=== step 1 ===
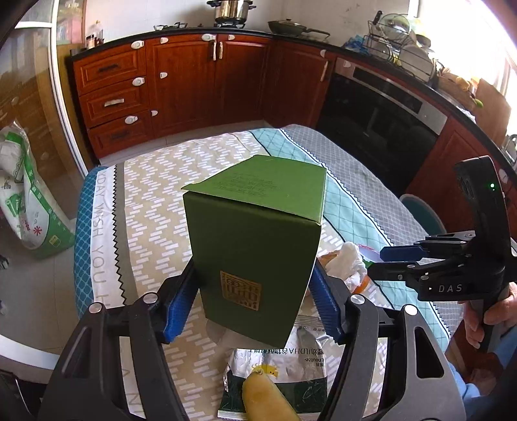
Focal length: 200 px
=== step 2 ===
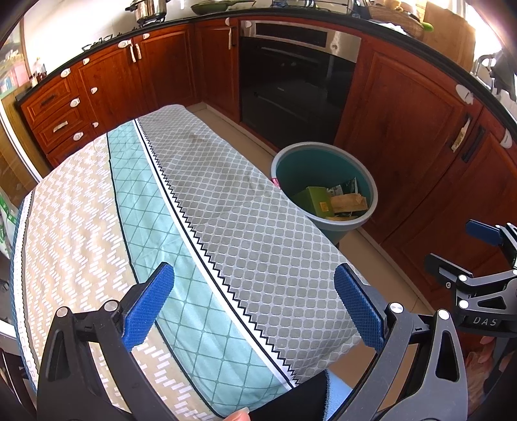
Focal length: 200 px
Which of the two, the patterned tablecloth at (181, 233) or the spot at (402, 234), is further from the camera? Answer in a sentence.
Between the patterned tablecloth at (181, 233) and the spot at (402, 234), the greater distance from the camera belongs to the spot at (402, 234).

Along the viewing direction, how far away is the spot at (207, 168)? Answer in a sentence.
In camera coordinates, the spot at (207, 168) has a depth of 30.6 cm.

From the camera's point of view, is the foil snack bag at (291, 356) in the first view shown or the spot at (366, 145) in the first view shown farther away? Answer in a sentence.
Seen from the camera, of the spot at (366, 145) in the first view shown and the foil snack bag at (291, 356) in the first view shown the further one is the spot at (366, 145) in the first view shown.

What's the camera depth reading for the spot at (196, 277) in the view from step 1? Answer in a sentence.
Looking through the camera, the spot at (196, 277) in the view from step 1 is about 10.1 cm away.

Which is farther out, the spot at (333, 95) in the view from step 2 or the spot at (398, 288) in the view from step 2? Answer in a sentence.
Seen from the camera, of the spot at (333, 95) in the view from step 2 and the spot at (398, 288) in the view from step 2 the further one is the spot at (398, 288) in the view from step 2.

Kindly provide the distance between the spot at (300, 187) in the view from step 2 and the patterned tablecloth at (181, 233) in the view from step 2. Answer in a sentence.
From the spot at (300, 187) in the view from step 2 to the patterned tablecloth at (181, 233) in the view from step 2 it is 37.6 cm.

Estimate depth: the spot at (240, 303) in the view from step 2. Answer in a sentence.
From where the picture was taken, the spot at (240, 303) in the view from step 2 is about 19.4 cm away.

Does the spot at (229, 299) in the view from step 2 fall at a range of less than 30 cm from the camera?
Yes

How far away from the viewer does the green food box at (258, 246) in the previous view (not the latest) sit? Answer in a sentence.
The green food box at (258, 246) in the previous view (not the latest) lies at roughly 7.7 cm from the camera.

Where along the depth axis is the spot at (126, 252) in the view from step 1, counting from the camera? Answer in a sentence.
The camera sees the spot at (126, 252) in the view from step 1 at a depth of 21.1 cm.

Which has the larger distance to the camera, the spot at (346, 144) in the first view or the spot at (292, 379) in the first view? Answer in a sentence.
Of the spot at (346, 144) in the first view and the spot at (292, 379) in the first view, the one farther from the camera is the spot at (346, 144) in the first view.

